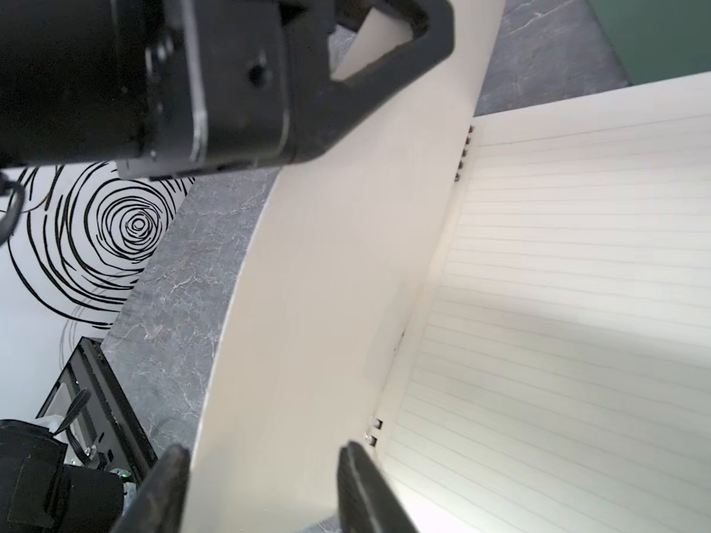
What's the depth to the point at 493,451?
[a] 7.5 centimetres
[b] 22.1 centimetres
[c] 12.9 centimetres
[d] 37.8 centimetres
[b]
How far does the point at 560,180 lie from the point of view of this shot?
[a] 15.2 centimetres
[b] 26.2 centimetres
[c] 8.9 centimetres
[b]
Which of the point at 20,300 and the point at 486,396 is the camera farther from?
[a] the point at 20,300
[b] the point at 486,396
[a]
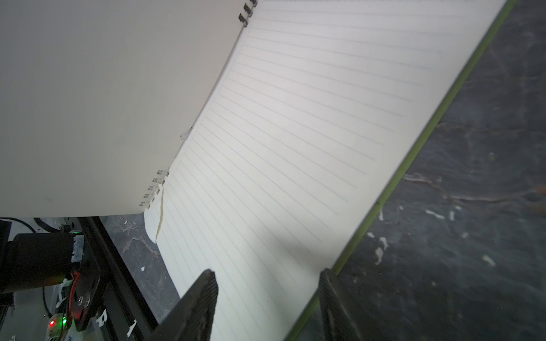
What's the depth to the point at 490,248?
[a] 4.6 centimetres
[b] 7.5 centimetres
[b]
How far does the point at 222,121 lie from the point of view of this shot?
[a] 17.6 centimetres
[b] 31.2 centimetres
[a]
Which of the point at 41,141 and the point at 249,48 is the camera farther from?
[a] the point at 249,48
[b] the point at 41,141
[a]
